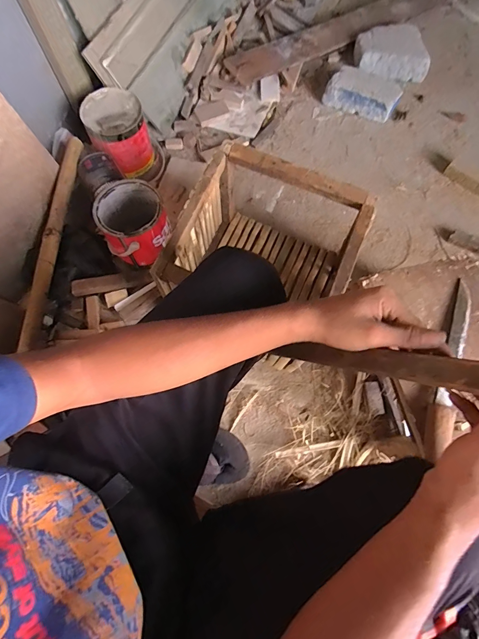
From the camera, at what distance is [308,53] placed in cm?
109.8

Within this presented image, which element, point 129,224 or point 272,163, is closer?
point 272,163

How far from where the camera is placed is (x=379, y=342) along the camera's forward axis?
0.321m

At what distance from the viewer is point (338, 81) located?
3.327 feet

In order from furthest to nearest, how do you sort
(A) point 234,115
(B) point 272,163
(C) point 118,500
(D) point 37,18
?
(A) point 234,115 → (D) point 37,18 → (B) point 272,163 → (C) point 118,500

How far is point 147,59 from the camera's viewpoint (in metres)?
0.982

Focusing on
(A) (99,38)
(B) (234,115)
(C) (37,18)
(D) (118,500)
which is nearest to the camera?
(D) (118,500)

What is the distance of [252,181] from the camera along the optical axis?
3.224 feet

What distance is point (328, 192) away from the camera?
2.069 ft

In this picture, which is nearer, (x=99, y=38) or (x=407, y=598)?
(x=407, y=598)

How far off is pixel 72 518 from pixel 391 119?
1238 mm

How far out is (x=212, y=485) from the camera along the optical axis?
2.374 ft

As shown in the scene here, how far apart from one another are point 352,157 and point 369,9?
614 millimetres

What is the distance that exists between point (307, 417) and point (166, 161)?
2.664 feet

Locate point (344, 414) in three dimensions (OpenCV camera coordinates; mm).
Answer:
(233, 211, 752)

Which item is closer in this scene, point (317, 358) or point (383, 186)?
point (317, 358)

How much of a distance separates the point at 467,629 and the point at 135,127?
126.7 cm

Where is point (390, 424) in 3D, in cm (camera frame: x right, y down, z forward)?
(32.8, 22.7, 73.5)

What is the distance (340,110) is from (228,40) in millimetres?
456

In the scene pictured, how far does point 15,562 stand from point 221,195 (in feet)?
2.317

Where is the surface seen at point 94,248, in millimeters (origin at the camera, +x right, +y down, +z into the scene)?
(-368, -179, 861)

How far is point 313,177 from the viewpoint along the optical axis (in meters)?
0.631

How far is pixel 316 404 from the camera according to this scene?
764mm
